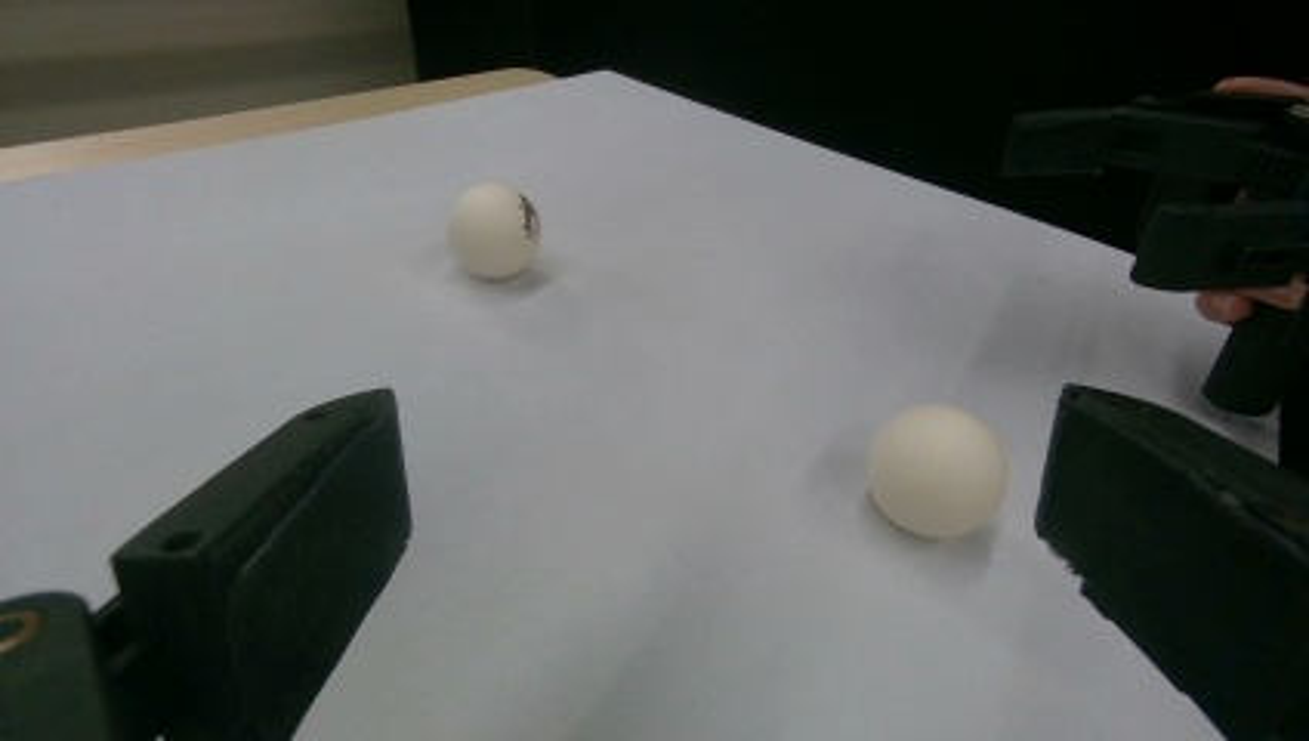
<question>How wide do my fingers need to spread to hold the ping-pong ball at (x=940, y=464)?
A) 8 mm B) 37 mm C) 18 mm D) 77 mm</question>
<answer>B</answer>
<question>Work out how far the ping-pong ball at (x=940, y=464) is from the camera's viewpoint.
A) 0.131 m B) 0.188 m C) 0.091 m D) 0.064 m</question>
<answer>B</answer>
